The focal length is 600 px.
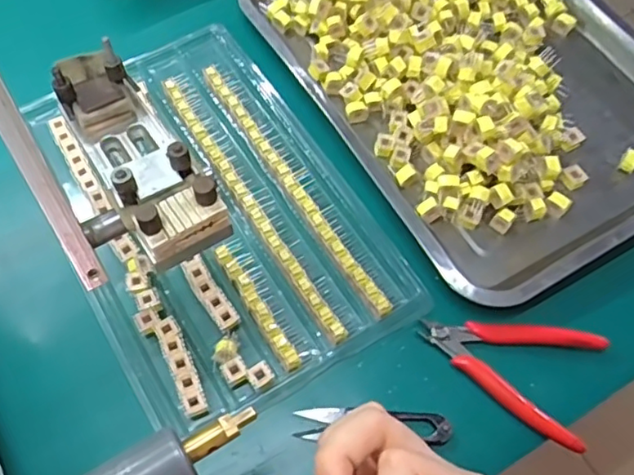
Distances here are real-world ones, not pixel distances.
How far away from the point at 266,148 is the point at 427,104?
0.130 meters

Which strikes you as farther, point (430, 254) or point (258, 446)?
point (430, 254)

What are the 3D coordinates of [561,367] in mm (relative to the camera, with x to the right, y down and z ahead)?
(170, 91, 428)

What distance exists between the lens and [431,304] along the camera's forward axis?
433 mm

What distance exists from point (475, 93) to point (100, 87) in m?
0.283

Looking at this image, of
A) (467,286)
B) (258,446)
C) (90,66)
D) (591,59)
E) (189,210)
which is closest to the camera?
(189,210)

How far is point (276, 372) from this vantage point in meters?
0.408

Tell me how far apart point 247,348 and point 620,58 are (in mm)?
410

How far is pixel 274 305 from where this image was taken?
43.4cm

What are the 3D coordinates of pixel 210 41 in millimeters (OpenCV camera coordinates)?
(-97, -178, 533)

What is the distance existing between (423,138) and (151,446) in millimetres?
320

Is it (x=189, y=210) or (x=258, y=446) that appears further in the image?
(x=258, y=446)

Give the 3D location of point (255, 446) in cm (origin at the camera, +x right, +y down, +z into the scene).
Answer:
(-4.1, 13.7, 38.6)

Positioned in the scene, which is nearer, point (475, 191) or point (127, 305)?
point (127, 305)

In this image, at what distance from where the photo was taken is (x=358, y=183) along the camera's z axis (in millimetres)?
475

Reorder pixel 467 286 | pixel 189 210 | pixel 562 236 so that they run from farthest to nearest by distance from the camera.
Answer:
1. pixel 562 236
2. pixel 467 286
3. pixel 189 210

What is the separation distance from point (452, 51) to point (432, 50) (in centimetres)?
1.8

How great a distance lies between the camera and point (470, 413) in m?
0.408

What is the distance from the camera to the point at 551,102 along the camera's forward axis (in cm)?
50.3

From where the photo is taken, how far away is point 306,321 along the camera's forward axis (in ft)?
1.399

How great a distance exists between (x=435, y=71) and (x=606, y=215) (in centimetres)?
17.7

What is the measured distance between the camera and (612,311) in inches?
17.75

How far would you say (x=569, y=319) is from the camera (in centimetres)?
43.1
